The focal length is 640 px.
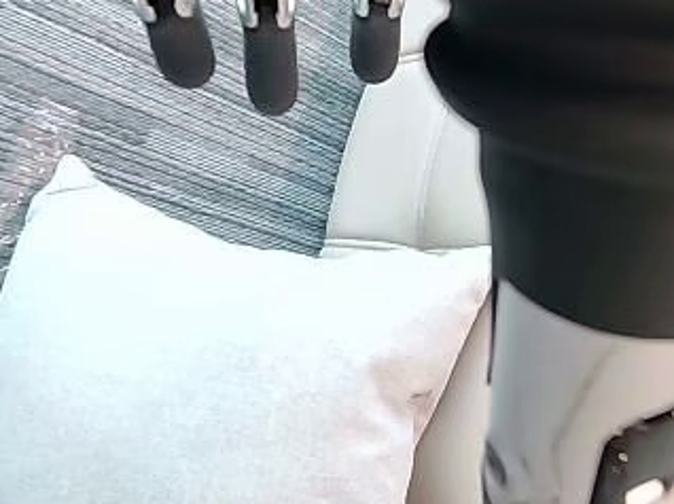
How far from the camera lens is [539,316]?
7.1 centimetres

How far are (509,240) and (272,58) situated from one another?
0.393 feet

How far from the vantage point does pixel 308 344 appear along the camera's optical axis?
41.4 cm

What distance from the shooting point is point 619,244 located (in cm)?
6.1

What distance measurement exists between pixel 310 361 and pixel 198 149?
1.138 feet

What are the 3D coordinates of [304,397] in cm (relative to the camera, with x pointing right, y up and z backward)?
(-2.1, -9.0, -40.6)

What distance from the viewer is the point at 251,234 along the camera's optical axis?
723 mm

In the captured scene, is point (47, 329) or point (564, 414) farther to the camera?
point (47, 329)

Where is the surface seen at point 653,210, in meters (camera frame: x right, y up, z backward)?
(0.030, 0.004, -0.059)

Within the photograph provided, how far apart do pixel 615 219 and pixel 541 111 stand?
0.50 inches

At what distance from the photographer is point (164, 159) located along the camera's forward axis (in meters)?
0.660

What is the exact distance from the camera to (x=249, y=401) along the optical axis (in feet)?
1.337

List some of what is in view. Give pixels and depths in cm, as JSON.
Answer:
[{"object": "white cushion", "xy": [185, 477], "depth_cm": 40.5}]

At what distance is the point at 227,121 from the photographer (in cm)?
69.4

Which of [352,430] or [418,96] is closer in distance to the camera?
[352,430]

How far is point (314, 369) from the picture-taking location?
0.409m

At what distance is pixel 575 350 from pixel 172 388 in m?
0.385

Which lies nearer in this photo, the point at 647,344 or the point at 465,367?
the point at 647,344
